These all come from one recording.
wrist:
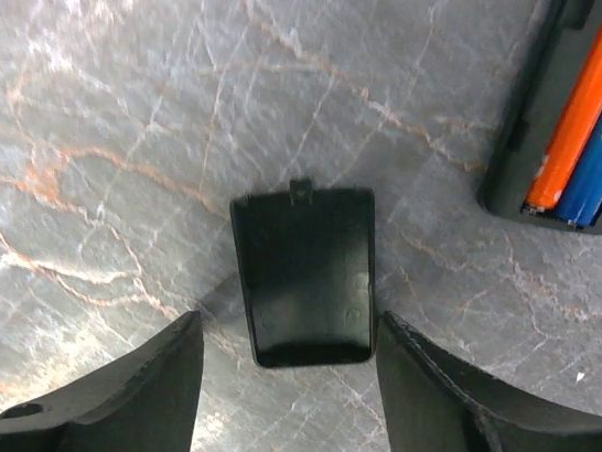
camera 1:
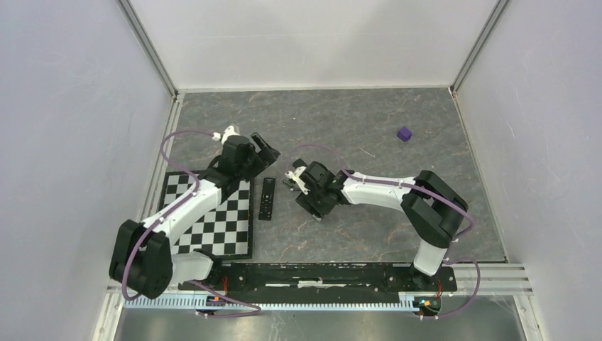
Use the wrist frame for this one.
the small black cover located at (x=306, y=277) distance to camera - 5.5 inches.
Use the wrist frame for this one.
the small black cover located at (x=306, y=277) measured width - 1.6 inches.
